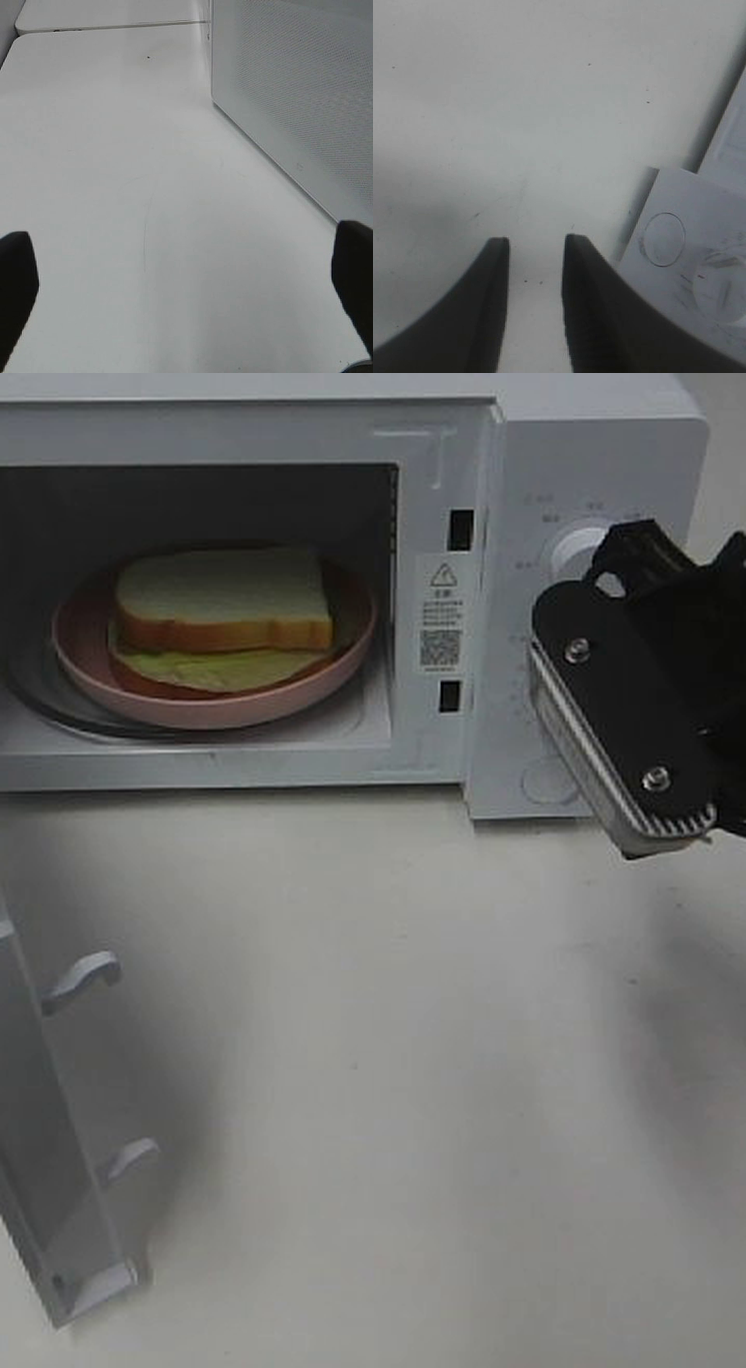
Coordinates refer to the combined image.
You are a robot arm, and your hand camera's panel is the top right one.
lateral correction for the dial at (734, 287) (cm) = right by 9.9
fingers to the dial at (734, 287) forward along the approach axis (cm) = 6.6
